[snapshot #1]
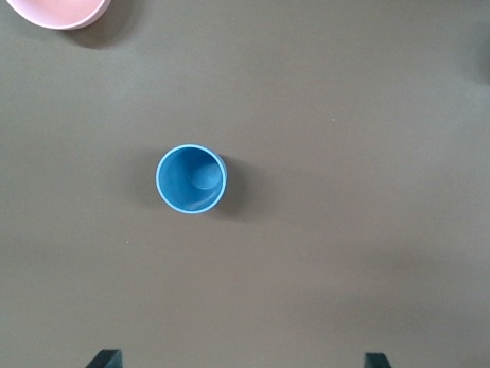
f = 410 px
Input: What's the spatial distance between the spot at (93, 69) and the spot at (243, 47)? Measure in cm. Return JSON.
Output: {"answer_cm": 20}
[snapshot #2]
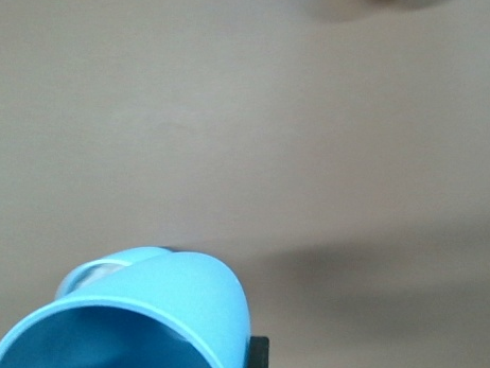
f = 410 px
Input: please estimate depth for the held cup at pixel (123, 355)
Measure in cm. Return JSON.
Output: {"answer_cm": 18}
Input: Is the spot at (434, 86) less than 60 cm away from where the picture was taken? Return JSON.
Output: {"answer": true}
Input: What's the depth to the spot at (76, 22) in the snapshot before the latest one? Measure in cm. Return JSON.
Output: {"answer_cm": 51}
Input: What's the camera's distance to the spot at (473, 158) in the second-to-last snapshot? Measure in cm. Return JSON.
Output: {"answer_cm": 55}
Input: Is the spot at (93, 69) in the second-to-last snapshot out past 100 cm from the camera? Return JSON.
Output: {"answer": false}
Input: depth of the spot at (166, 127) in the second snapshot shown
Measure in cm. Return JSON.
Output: {"answer_cm": 38}
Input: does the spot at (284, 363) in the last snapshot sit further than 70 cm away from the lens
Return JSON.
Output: {"answer": false}
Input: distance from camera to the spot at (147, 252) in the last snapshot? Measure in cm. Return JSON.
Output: {"answer_cm": 37}
